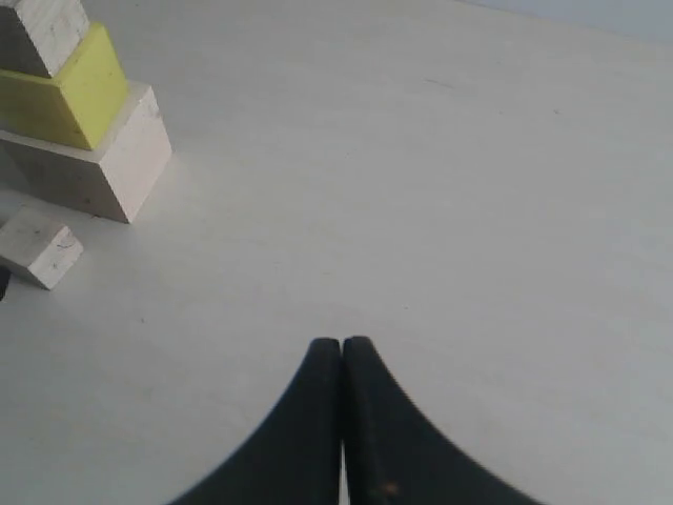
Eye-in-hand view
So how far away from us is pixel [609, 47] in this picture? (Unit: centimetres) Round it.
58

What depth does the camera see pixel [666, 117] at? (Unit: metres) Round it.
0.53

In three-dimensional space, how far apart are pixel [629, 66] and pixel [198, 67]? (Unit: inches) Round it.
18

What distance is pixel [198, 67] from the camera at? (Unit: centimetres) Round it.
53

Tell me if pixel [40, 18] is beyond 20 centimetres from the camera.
yes

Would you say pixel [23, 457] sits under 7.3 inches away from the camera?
no

